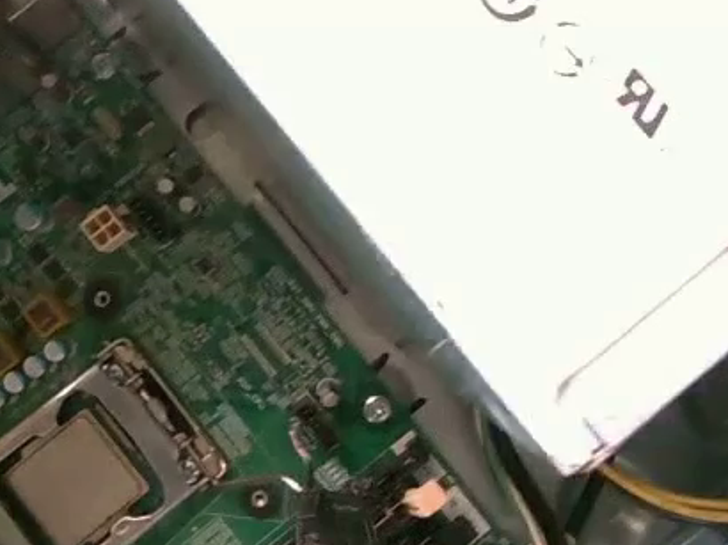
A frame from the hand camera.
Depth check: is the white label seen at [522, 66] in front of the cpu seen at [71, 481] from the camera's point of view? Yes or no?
Yes.

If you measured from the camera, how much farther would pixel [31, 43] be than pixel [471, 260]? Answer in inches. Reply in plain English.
The front-to-back separation from pixel [471, 260] back to pixel [31, 43] is 4.7 in.

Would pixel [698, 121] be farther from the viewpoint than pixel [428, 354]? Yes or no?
No.

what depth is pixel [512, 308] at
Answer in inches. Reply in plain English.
The range from the camera to pixel [512, 308] is 2.8 in.

